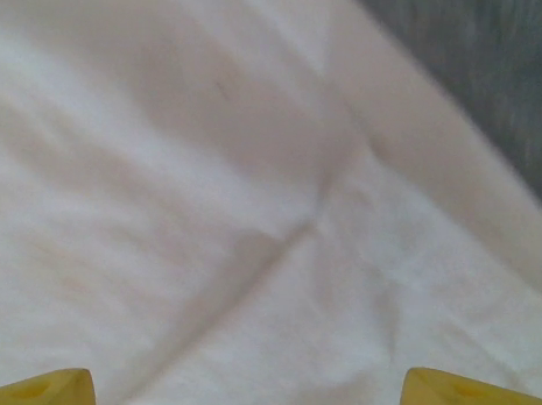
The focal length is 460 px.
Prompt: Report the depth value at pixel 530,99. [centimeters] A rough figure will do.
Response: 12

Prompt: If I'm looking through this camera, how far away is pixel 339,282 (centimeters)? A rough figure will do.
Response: 14

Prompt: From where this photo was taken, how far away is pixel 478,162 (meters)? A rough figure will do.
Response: 0.13

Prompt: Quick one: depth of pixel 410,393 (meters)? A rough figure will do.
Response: 0.09

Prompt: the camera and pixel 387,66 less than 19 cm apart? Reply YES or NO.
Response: YES

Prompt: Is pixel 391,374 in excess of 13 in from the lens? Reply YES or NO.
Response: NO

